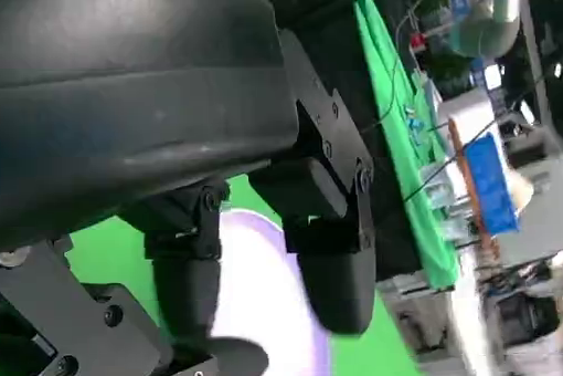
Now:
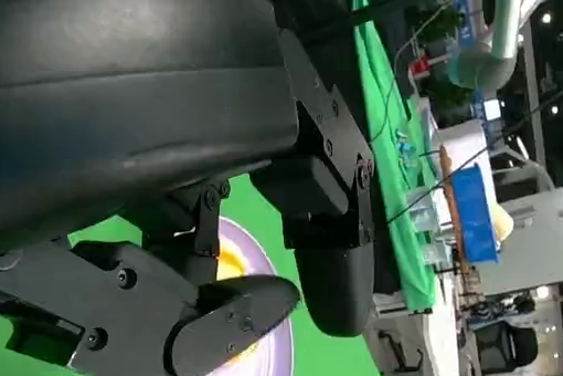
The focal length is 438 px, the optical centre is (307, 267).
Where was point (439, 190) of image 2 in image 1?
[453, 164]
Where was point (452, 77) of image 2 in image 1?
[454, 47]
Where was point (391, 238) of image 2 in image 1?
[408, 217]
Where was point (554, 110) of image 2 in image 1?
[557, 72]
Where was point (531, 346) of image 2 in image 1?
[551, 315]
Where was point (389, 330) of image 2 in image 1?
[408, 311]
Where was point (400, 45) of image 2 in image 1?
[399, 19]
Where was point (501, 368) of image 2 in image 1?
[523, 339]
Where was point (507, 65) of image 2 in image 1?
[510, 29]
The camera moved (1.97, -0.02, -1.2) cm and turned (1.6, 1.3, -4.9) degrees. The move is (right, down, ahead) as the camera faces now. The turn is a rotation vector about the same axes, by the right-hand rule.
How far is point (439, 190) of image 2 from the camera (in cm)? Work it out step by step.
In image 1: (453, 164)
Lens distortion: small
Corrected for the turn = (453, 164) rotated by (-1.6, -1.3, 4.9) degrees = (449, 190)
Disparity in x = 449 - 439 = 10 px
Pixels from centre = 449 - 307 = 142 px
Depth = (focal length * move right - pixels from centre * move ahead) / disparity = (438 * 1.97 - 142 * (-1.2)) / 10 = (862.86 - (-170.4)) / 10 = 1033.26 / 10 = 103.3 cm
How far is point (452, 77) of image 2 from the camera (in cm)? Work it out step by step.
In image 1: (454, 47)
Lens distortion: small
Corrected for the turn = (454, 47) rotated by (-1.6, -1.3, 4.9) degrees = (459, 76)
Disparity in x = 459 - 452 = 7 px, too small to triangulate
Estimated depth ~ 147.8 cm
